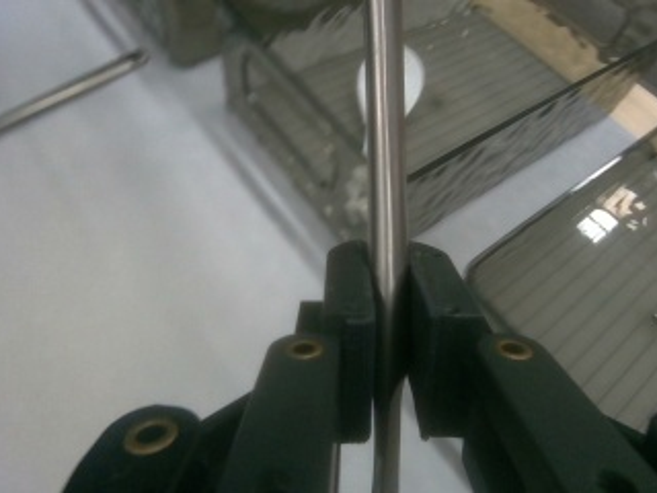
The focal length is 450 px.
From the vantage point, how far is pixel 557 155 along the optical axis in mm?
307

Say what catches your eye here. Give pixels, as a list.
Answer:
- thin metal rod [387, 155]

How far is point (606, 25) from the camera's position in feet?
1.040

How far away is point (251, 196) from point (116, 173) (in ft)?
0.254

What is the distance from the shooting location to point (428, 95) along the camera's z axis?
0.320m

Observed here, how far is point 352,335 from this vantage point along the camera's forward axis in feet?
0.230

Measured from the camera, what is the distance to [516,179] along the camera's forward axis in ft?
0.956

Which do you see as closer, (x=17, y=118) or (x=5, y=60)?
(x=17, y=118)

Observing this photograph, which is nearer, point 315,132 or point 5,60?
point 315,132

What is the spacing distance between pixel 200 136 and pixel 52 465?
186 millimetres

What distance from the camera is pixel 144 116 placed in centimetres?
28.1

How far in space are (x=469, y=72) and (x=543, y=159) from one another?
3.55 inches

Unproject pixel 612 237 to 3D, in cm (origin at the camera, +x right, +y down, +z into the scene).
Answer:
(18.1, -0.6, 27.6)

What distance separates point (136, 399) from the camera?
0.199 meters

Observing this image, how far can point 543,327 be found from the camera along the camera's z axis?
239mm

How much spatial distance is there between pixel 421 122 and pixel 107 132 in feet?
0.656

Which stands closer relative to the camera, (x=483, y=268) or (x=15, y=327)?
(x=483, y=268)

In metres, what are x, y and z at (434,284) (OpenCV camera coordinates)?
(0.019, 0.007, 0.078)
